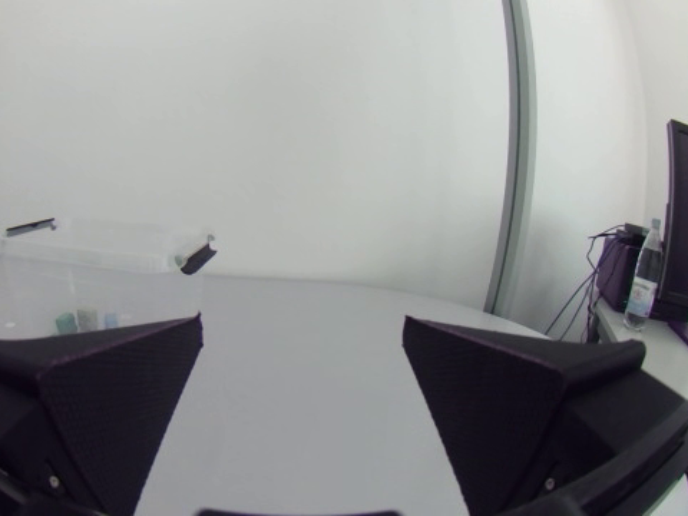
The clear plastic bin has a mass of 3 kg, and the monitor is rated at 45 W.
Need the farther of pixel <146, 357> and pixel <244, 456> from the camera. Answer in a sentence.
Of the pair pixel <146, 357> and pixel <244, 456>, the one farther out is pixel <244, 456>.

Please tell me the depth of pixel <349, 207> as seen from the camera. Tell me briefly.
The depth of pixel <349, 207> is 31.8 inches.

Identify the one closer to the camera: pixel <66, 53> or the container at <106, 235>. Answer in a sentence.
Of pixel <66, 53> and the container at <106, 235>, the lower depth value goes to the container at <106, 235>.

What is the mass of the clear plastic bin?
The clear plastic bin has a mass of 3 kg.

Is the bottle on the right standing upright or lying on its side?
The bottle is standing upright.

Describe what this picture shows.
A robot gripper's two dark jaws reach over a pale tabletop, with a clear plastic bin holding a few small items on the left and a bottle and monitor on another surface to the right.

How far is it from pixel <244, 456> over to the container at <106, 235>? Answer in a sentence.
Taking depth into account, pixel <244, 456> and the container at <106, 235> are 14.8 inches apart.

